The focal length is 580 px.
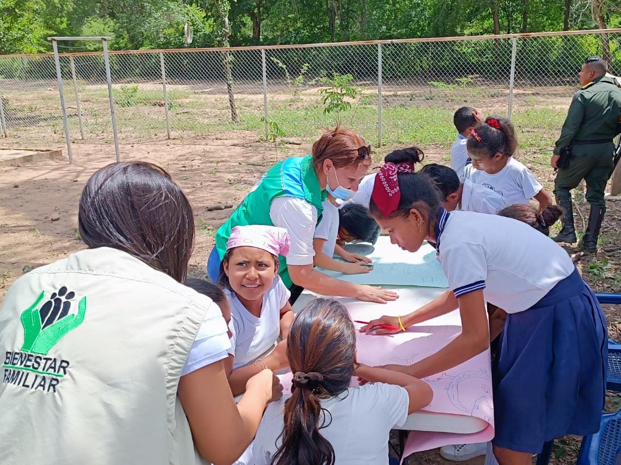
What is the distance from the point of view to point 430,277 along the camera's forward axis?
2580 millimetres

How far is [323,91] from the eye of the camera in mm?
10084

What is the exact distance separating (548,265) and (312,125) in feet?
32.1

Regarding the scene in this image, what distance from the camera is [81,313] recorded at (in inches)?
39.2

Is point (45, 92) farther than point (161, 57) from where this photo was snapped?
Yes

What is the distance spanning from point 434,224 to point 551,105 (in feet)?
39.6

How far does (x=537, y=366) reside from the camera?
1.82m

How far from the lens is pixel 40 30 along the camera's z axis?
27.5m

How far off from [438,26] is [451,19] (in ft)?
1.83

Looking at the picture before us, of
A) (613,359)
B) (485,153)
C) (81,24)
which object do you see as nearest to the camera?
(613,359)

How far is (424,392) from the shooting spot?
1.60 metres

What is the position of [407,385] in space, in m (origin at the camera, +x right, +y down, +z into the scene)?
(0.27, 0.42, 1.60)

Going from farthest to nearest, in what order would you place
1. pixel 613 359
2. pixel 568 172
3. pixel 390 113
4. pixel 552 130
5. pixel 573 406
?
pixel 390 113, pixel 552 130, pixel 568 172, pixel 613 359, pixel 573 406

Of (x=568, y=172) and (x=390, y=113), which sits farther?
(x=390, y=113)

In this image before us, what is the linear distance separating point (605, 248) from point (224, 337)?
4572 millimetres

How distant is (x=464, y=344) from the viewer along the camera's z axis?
1.70 metres

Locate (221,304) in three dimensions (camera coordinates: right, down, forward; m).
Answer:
(-0.27, 0.22, 1.76)

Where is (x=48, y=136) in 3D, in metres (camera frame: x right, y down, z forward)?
(-5.49, -2.01, 12.02)

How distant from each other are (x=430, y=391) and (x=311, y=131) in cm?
949

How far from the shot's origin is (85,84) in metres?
21.2

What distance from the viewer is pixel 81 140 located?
11.4 meters

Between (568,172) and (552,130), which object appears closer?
(568,172)

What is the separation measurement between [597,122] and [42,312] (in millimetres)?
4833
